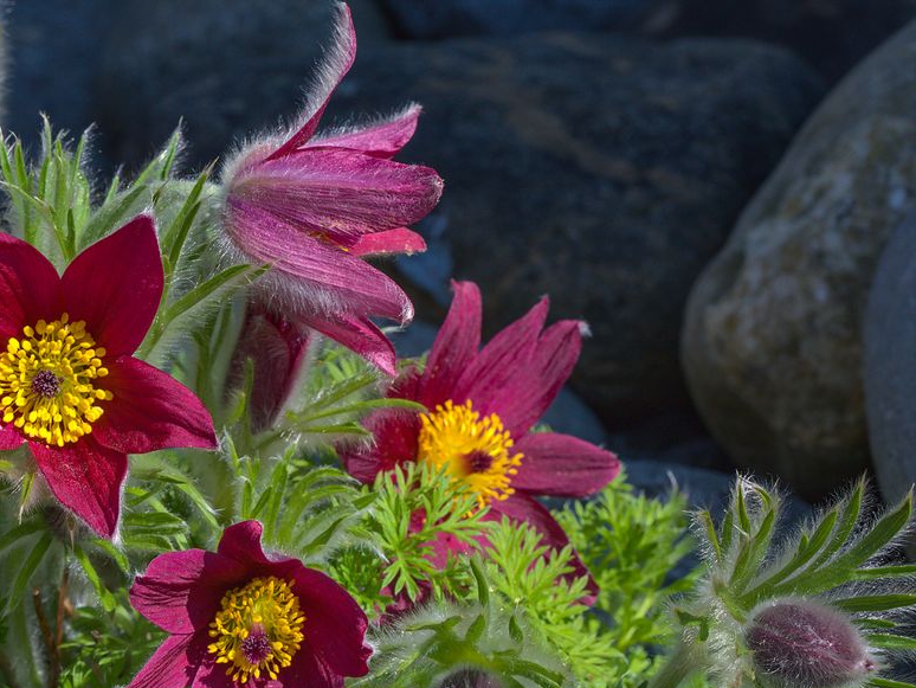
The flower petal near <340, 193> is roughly 2 cm across.
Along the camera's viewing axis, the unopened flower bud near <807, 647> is 34 cm out.
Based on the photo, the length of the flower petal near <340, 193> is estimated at 4 cm.
